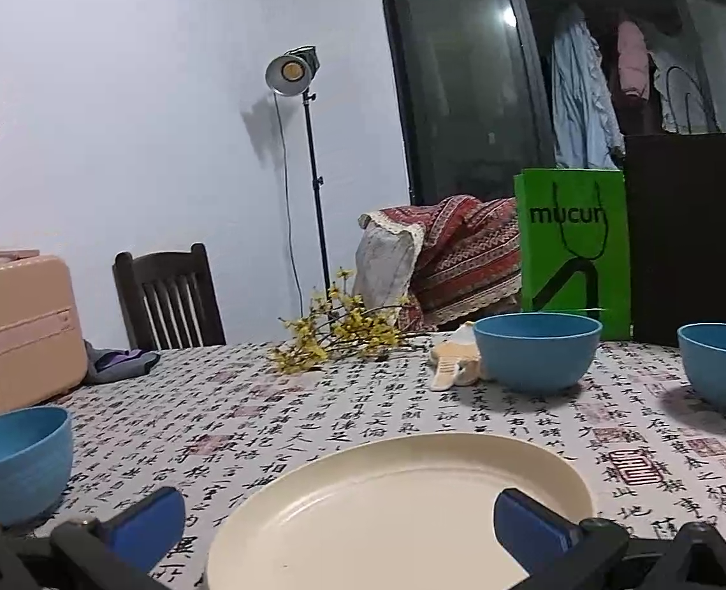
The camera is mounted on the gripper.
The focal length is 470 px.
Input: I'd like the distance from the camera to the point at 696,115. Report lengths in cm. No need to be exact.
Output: About 238 cm.
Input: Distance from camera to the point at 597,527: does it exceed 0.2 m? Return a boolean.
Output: False
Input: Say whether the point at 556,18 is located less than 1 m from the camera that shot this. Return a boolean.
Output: False
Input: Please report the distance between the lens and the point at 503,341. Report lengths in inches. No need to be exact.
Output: 18 in from the camera.
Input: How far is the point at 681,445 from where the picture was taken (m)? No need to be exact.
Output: Around 0.33 m.
